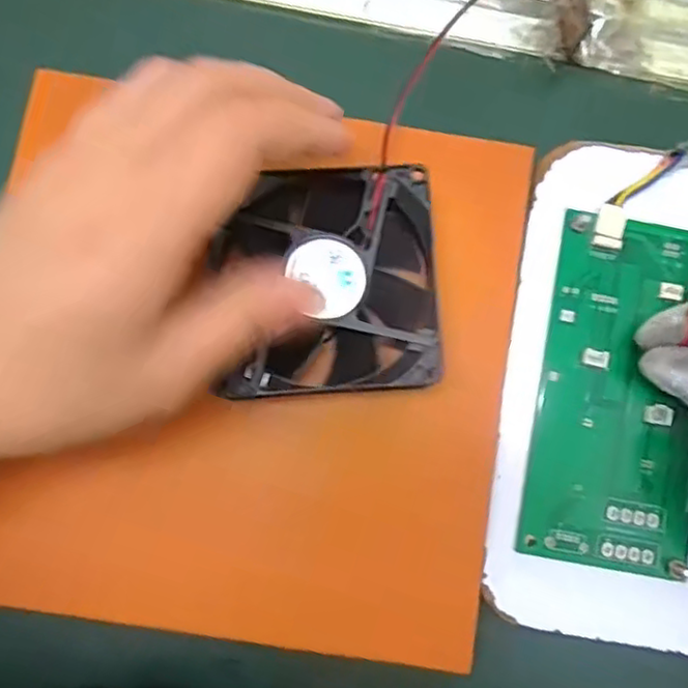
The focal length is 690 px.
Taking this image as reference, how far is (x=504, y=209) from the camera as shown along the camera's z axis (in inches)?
10.64

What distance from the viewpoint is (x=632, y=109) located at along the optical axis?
0.298m

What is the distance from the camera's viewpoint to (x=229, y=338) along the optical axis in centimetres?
20.9

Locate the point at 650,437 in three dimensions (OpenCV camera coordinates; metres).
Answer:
(0.119, 0.035, 0.259)

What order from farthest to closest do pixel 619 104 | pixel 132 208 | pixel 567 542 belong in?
pixel 619 104
pixel 567 542
pixel 132 208

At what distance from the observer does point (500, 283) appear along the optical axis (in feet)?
0.884

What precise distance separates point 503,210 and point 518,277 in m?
0.027

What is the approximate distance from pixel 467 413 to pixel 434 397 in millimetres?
14

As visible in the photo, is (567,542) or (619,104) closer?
(567,542)

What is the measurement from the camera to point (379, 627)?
0.266 m

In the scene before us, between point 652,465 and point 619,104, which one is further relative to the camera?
point 619,104

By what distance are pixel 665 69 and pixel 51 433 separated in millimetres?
284

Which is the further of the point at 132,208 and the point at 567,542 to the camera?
the point at 567,542

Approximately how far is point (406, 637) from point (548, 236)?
0.164 m

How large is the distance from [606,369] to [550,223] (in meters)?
0.062

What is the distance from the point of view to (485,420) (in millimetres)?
263

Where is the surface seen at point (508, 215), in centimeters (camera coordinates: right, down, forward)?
(6.7, -5.2, 27.0)

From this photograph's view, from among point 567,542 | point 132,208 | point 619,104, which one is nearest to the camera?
point 132,208

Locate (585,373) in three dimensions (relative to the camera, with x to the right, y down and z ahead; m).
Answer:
(0.096, 0.011, 0.265)

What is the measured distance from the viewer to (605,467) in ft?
0.853

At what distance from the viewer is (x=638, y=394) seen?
26.1cm

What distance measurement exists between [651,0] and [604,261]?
12.9 cm

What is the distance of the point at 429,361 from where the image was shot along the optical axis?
240 mm
